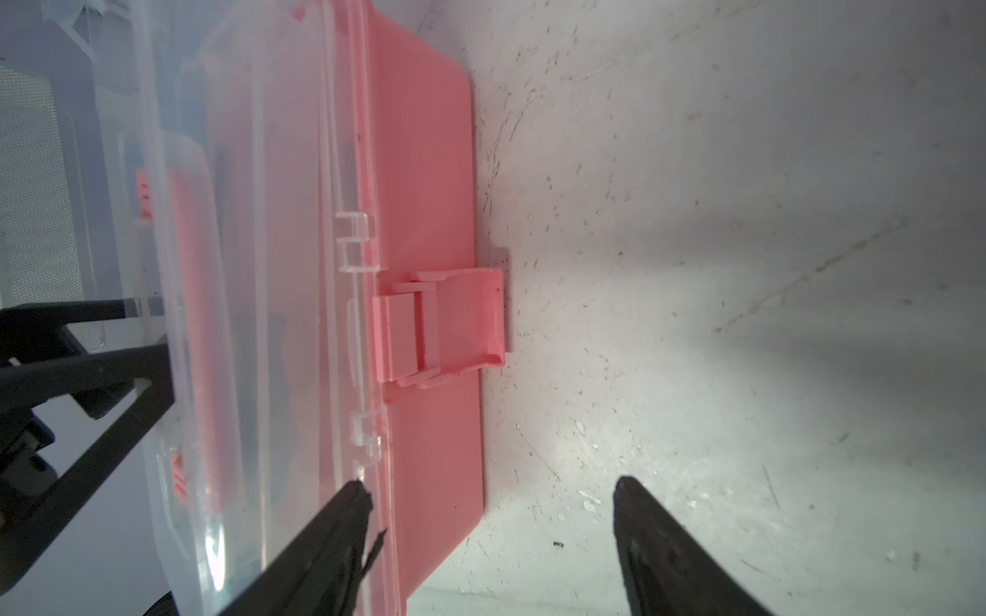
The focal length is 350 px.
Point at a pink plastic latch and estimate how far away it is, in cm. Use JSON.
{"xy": [439, 317], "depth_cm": 15.8}
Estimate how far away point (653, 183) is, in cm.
13.6
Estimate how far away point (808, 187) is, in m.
0.110
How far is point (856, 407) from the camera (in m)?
0.107
